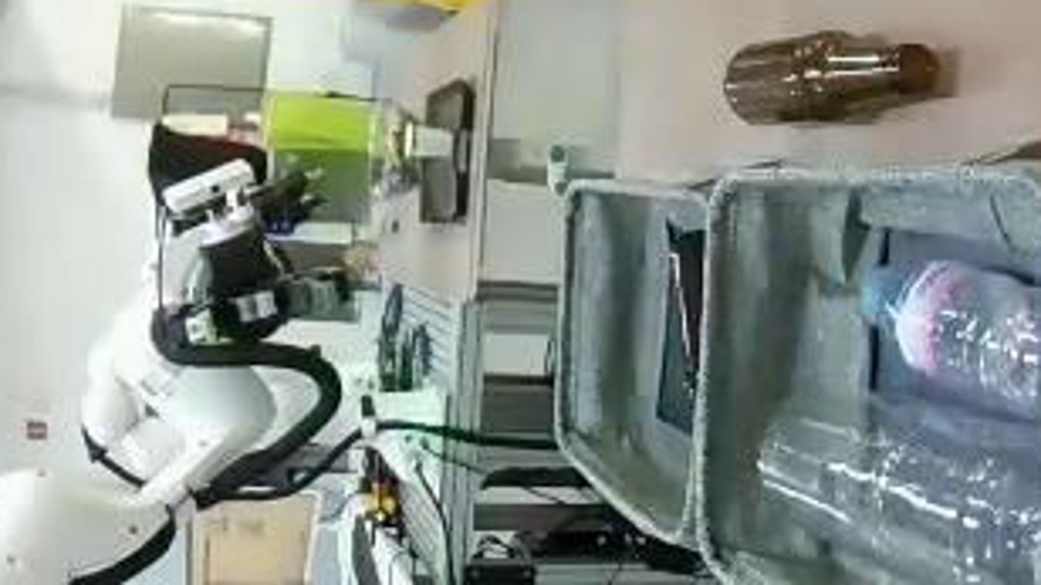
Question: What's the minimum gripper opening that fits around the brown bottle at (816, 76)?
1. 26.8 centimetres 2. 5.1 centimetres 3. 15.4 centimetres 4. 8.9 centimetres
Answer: 2

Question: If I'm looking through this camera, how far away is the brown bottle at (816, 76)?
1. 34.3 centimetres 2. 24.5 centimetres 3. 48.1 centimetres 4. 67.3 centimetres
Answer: 4

